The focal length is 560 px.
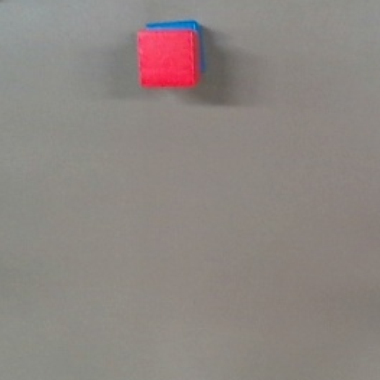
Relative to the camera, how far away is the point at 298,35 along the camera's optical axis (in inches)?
22.75

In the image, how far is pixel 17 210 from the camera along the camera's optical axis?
65.5cm

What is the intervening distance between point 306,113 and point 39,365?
0.439 metres

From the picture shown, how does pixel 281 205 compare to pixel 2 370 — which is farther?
pixel 2 370

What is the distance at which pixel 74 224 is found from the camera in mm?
652

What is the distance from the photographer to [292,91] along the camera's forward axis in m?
0.591

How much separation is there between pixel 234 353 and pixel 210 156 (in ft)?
0.787

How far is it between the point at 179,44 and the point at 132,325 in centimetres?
34.1

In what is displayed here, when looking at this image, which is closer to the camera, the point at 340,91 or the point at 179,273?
the point at 340,91

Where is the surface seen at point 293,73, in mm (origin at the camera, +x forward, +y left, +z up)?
(587, -111, 124)

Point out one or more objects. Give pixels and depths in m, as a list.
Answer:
- red block (168,58): 0.510 m
- blue cube (177,25): 0.547 m

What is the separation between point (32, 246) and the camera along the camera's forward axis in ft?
2.177

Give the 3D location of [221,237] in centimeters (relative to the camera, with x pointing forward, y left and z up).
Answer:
(63.5, -3.7, -5.4)

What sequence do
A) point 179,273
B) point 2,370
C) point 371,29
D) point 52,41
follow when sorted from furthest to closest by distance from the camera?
point 2,370
point 179,273
point 52,41
point 371,29

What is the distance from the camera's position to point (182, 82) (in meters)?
0.514

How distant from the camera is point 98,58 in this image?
0.607 metres

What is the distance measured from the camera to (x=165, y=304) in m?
0.661

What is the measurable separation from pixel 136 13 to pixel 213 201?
214mm
